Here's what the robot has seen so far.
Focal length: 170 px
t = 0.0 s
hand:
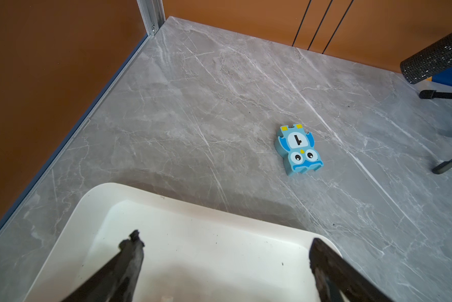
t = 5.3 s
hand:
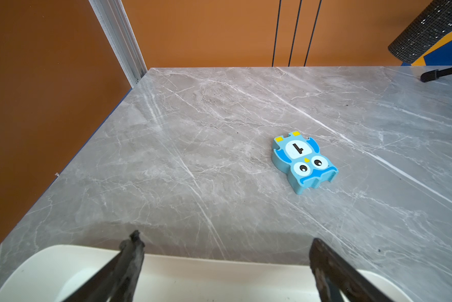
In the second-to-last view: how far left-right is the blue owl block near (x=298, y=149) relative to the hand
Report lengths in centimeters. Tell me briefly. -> Roughly 10.1cm right for the blue owl block near (x=298, y=149).
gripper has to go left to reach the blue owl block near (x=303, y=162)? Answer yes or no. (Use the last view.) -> No.
